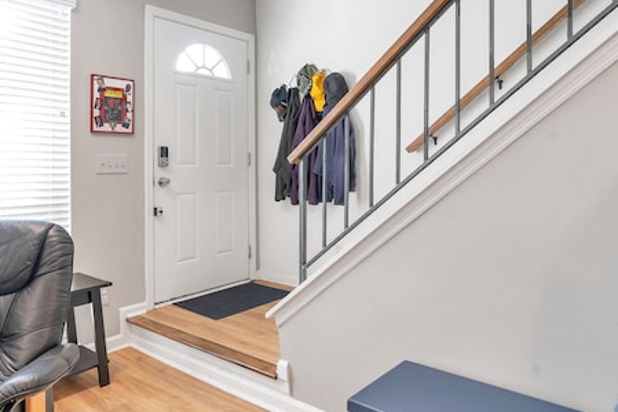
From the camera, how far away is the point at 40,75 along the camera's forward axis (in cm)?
257

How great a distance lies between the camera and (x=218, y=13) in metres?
3.45

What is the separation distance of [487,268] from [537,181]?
33cm

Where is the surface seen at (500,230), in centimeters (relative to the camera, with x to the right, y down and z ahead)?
(63, 8, 153)

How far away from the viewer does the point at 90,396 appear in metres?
2.45

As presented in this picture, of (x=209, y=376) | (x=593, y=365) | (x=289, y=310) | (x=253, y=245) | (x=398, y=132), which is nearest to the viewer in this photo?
(x=593, y=365)

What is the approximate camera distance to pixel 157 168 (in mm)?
3147

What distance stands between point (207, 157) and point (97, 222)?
3.13ft

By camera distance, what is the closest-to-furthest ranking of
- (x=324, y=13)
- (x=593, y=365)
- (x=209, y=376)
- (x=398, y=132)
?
(x=593, y=365), (x=398, y=132), (x=209, y=376), (x=324, y=13)

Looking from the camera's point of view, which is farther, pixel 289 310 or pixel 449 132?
pixel 449 132

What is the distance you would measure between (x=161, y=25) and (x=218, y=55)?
52 cm

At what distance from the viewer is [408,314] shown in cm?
177

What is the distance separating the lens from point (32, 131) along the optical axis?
8.39 ft

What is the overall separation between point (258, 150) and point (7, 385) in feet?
8.84

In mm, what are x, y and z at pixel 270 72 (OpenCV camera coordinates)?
(-322, -1112, 3681)

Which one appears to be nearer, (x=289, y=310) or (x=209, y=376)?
(x=289, y=310)

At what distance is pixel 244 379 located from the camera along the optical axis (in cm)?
242

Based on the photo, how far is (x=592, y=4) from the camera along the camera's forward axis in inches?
82.7

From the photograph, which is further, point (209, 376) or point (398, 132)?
point (209, 376)

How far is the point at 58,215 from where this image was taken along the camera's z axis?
270 cm

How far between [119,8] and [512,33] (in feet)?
7.95

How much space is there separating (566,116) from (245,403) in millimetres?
1964

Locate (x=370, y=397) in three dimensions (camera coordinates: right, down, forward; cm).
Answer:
(20, 63, 156)
